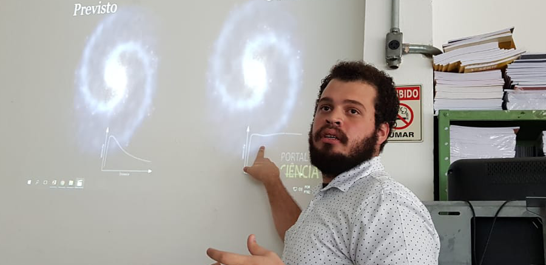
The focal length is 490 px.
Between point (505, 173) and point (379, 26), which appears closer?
point (505, 173)

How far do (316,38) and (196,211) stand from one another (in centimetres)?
75

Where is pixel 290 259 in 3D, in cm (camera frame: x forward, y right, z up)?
(107, 4, -28)

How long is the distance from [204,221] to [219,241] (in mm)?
89

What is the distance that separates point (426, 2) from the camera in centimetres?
162

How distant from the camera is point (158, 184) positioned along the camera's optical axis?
5.88 ft

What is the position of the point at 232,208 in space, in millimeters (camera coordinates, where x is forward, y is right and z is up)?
(1698, -140, -263)

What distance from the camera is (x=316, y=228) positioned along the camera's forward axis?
41.6 inches

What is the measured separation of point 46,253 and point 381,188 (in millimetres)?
1406

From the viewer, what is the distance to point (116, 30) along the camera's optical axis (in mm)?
2017

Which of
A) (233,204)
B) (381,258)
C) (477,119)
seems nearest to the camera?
(381,258)

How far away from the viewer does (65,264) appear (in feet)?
5.90

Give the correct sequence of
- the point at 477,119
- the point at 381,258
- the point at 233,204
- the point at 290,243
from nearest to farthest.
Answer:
the point at 381,258
the point at 290,243
the point at 477,119
the point at 233,204

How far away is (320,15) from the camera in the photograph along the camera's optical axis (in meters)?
1.80

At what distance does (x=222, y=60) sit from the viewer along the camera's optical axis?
1.85m

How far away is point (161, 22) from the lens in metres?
1.96

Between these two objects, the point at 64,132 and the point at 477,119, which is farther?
the point at 64,132

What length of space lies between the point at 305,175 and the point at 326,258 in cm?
67

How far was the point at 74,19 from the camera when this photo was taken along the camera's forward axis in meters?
2.08

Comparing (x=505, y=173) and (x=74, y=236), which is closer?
(x=505, y=173)

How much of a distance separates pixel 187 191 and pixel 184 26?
0.65m

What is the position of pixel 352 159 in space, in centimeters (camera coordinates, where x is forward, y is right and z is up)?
(117, 19, -6)

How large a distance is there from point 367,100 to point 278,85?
0.59 meters
